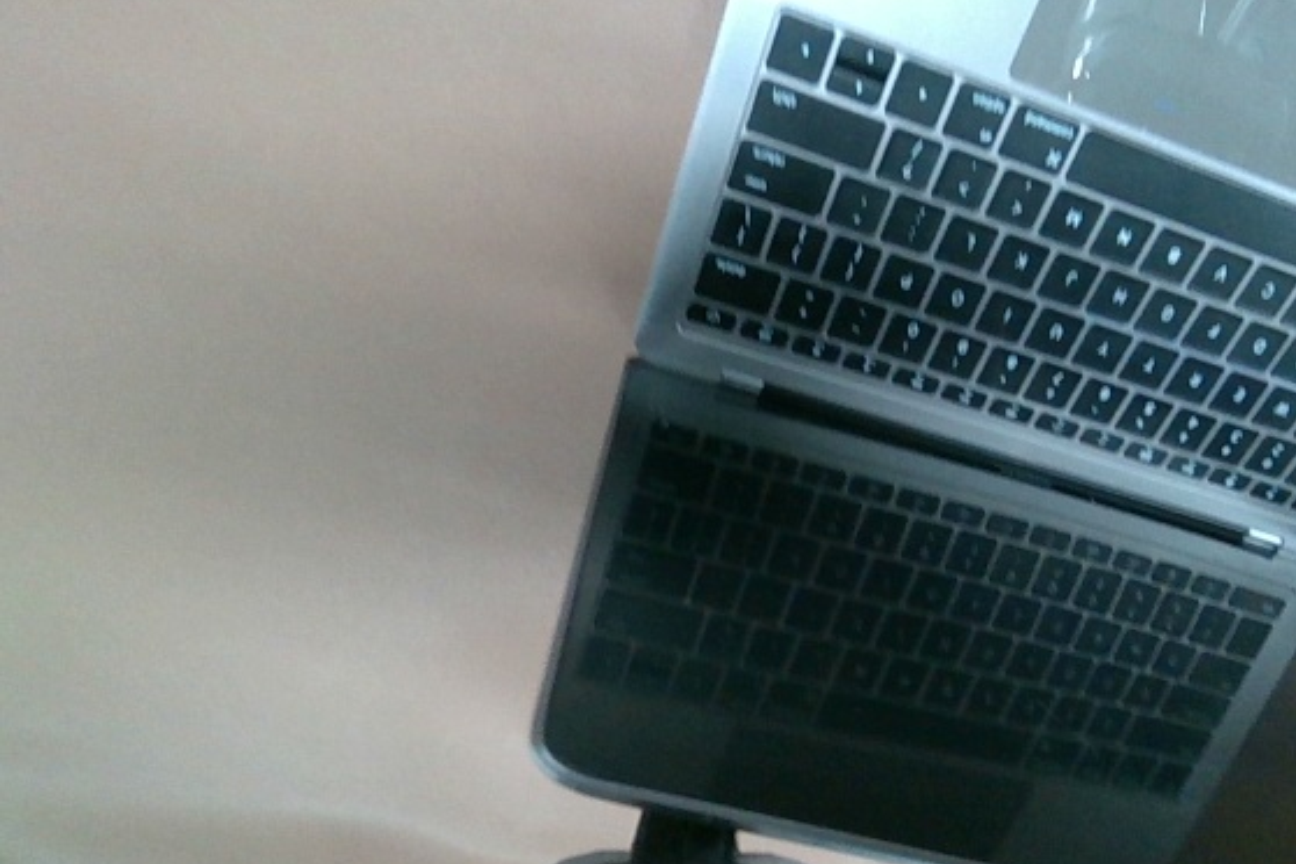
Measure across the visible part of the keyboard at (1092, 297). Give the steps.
True size ≈ 9.9 cm
Edges: (1048, 430), (1142, 148)
Size in the image = √((1142 - 1048)² + (430 - 148)²) = 297 px
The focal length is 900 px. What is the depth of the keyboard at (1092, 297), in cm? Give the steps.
Depth = focal length · true size / size in the image = 900 · 9.9 / 297 = 30.0 cm
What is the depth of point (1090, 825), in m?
0.168
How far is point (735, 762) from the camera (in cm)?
15.3
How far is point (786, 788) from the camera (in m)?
0.151
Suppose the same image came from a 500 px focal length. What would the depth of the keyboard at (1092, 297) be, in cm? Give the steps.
Depth = focal length · true size / size in the image = 500 · 9.9 / 297 = 16.7 cm
